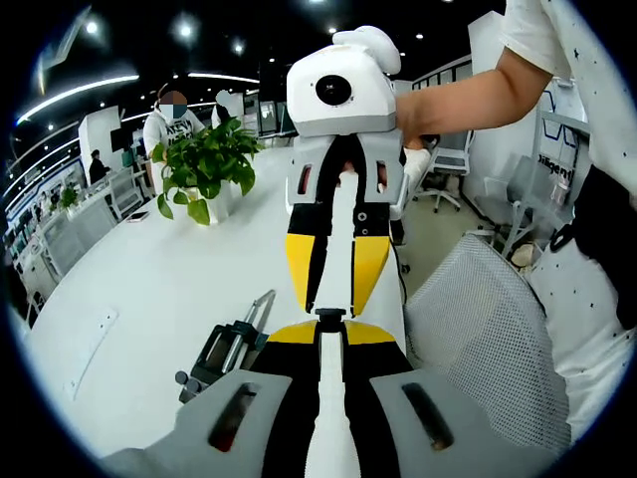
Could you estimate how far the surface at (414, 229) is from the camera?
191.8 centimetres
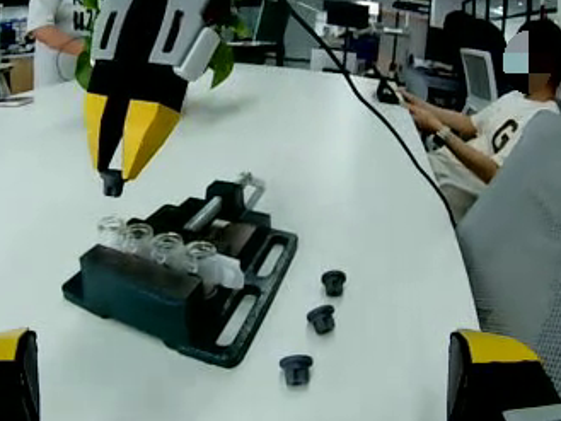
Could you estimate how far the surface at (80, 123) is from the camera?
63.9 centimetres
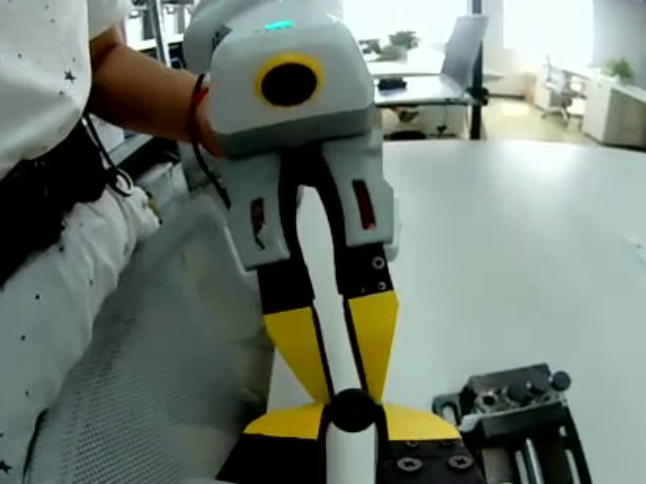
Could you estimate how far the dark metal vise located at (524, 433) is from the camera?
19.8 centimetres
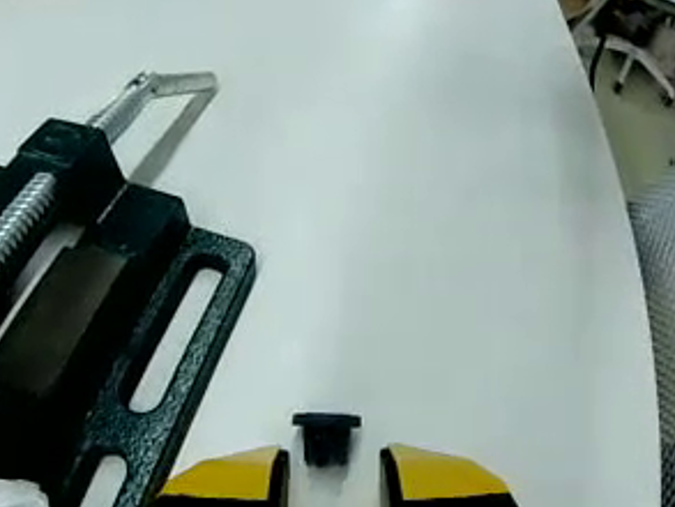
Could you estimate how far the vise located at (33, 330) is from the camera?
11.6 centimetres
